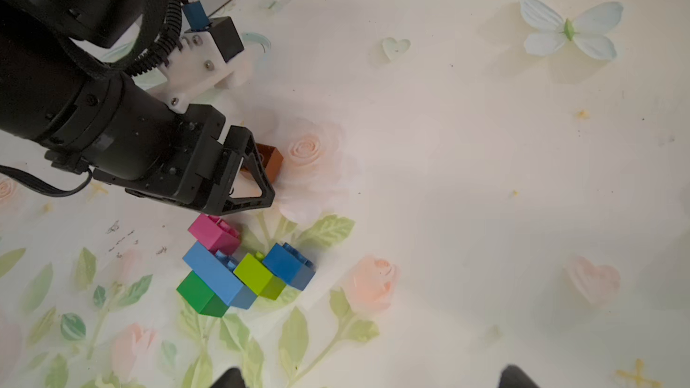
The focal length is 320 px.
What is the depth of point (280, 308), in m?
0.282
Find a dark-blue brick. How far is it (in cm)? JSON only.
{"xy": [289, 265], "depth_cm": 26.1}
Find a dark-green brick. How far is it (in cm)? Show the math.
Position in the image: (201, 296)
Endpoints: (184, 279), (220, 317)
Apparent size = sqrt((220 - 184)^2 + (317 - 279)^2) = 52 px
True size ≈ 4.3 cm
Distance = focal length * true size / apparent size = 320 * 4.3 / 52 = 26.5 cm
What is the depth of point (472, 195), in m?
0.298
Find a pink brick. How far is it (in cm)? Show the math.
Position in the image: (214, 233)
Endpoints: (196, 218), (235, 250)
Apparent size = sqrt((235 - 196)^2 + (250 - 218)^2) = 50 px
True size ≈ 4.5 cm
Distance = focal length * true size / apparent size = 320 * 4.5 / 50 = 28.8 cm
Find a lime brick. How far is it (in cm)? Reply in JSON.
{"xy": [260, 277], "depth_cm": 25.9}
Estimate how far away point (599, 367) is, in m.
0.233
